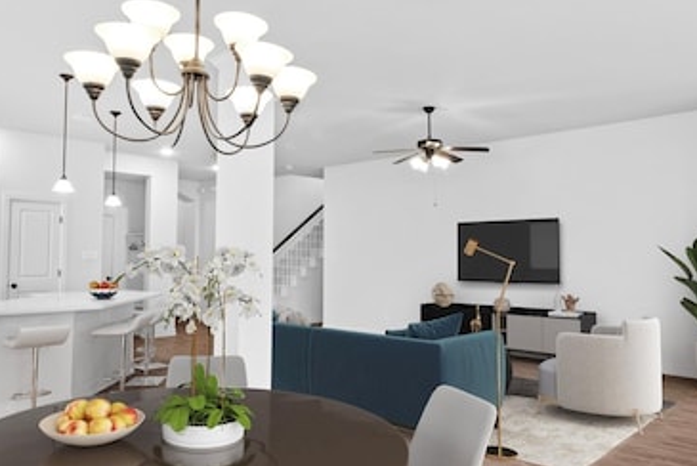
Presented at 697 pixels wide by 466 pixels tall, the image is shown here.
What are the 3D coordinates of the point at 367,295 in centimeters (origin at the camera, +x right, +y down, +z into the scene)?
(33, 104, 951)

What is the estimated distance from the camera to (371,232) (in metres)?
9.52

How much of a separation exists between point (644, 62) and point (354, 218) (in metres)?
5.70

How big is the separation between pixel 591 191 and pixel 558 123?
973 mm

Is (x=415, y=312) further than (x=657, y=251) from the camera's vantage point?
Yes

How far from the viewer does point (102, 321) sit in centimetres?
574

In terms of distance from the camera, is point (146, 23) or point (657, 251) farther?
point (657, 251)

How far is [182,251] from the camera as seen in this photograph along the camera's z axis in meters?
1.77

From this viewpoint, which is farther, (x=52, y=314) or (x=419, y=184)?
(x=419, y=184)

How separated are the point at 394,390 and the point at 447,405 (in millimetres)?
2078

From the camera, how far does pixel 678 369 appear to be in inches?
248

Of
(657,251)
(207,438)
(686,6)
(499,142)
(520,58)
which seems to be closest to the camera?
(207,438)

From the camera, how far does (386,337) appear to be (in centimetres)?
425

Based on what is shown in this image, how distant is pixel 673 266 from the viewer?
636 cm

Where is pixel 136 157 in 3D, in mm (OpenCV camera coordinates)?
(-3311, -1179, 8950)

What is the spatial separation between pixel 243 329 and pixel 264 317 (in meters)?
0.18

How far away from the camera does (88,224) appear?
313 inches

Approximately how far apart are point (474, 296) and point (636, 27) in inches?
189

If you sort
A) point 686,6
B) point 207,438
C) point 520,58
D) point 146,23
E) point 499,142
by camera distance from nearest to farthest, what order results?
1. point 207,438
2. point 146,23
3. point 686,6
4. point 520,58
5. point 499,142

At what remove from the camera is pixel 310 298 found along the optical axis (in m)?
11.0

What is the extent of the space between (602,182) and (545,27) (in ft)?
11.5

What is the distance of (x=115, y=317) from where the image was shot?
6.05m

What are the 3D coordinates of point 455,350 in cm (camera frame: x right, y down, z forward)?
(76, 83, 402)
